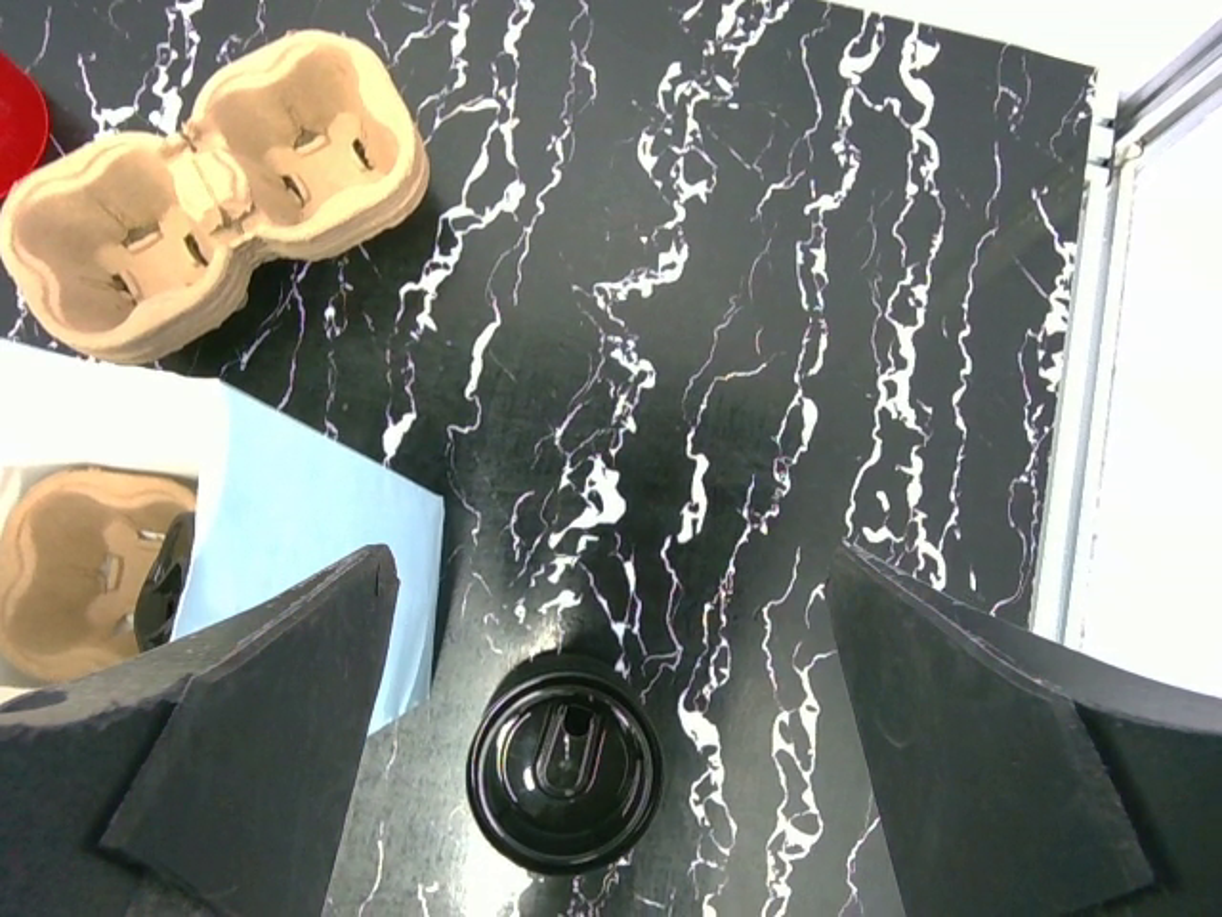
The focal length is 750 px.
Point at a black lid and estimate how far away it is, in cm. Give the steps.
Location: (566, 755)
Endpoints: (468, 764), (659, 764)
Size in pixels = 659 - 468 = 191 px
Real size ≈ 8.6 cm
Depth = focal length * real size / size in pixels = 750 * 8.6 / 191 = 33.8 cm
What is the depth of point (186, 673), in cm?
8.4
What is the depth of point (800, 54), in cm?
48.3
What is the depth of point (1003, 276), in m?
0.466
